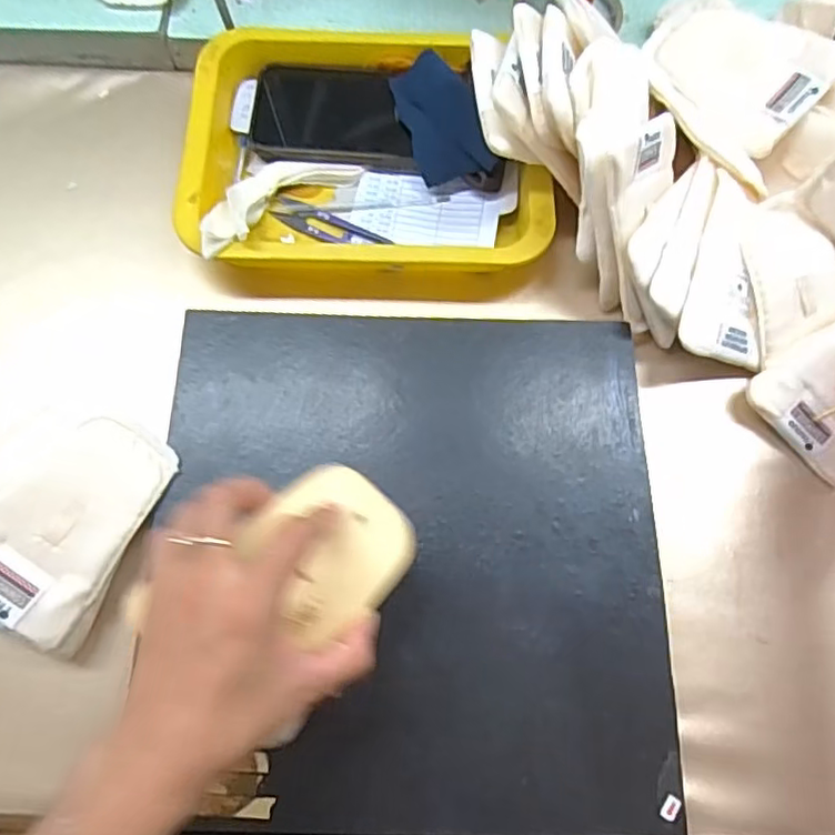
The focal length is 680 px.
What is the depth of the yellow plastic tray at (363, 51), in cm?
49.0
